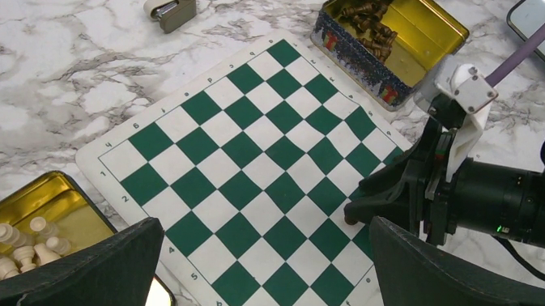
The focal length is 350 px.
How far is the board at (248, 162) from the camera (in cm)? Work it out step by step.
Real size ≈ 33.3 cm
Endpoints: (182, 87), (369, 298)
Size in the image = √((369 − 182)² + (298 − 87)²) = 282 px
Distance from the camera = focal length × real size ÷ size in the image = 350 × 33.3 ÷ 282 = 41.3 cm
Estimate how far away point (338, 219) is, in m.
0.412
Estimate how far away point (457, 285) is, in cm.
7.8
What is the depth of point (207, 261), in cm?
36.3
